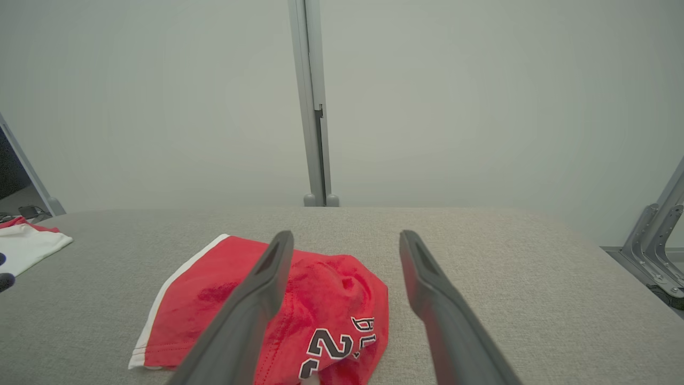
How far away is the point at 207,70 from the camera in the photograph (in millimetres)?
678

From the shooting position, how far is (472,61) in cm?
60.9

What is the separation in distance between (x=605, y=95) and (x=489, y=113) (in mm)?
271

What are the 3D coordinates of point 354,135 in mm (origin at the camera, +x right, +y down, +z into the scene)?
(33, -219, 728)

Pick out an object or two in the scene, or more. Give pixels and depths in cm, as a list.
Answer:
- garment (332, 299): 18.7 cm

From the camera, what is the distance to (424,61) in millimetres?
619

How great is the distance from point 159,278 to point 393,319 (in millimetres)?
291

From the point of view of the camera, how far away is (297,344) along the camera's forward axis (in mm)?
178

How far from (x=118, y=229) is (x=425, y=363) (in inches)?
20.94

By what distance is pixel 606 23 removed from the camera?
0.536 m

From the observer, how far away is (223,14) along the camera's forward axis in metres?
0.610

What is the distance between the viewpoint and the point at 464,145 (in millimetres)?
709

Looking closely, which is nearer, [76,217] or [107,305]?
[107,305]

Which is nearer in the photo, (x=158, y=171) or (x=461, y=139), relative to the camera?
(x=461, y=139)

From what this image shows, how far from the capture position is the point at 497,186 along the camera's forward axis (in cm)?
75.6

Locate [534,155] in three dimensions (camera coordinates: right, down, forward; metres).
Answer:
(0.519, -0.158, 0.701)

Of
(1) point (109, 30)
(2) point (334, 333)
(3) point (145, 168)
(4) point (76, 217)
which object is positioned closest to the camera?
(2) point (334, 333)

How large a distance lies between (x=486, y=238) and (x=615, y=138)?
60.2 cm
